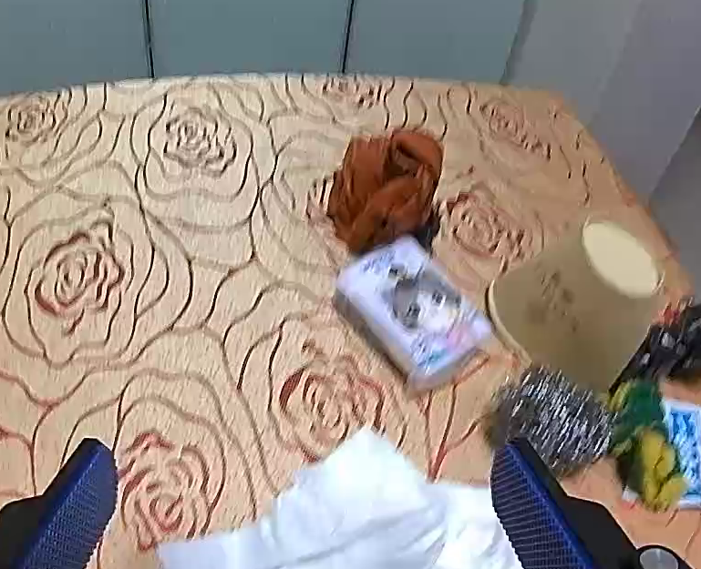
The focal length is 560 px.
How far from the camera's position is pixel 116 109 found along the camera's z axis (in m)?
0.398

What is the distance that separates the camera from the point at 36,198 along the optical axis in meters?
0.331

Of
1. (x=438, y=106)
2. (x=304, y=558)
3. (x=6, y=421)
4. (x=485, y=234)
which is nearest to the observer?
(x=304, y=558)

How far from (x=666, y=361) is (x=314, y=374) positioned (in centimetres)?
20.0

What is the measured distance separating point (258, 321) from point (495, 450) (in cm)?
14.2

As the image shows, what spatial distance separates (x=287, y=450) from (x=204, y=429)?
0.041m

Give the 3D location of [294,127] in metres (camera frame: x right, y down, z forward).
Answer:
(-0.040, -0.118, 0.410)

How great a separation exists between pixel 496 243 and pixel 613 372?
121 millimetres

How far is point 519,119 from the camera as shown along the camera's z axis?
1.533ft

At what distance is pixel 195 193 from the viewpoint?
13.83 inches

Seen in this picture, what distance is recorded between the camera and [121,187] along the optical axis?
34.7 centimetres

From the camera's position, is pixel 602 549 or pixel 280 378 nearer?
pixel 602 549

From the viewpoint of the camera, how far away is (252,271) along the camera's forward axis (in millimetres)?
319

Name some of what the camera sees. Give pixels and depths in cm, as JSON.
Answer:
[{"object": "table", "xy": [10, 279], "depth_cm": 28.9}]

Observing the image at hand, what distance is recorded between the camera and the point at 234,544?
191 mm

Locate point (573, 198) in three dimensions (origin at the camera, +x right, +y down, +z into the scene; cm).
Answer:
(17.3, -6.6, 40.8)

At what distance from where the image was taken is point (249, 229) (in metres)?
0.338

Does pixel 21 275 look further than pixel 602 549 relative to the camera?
Yes
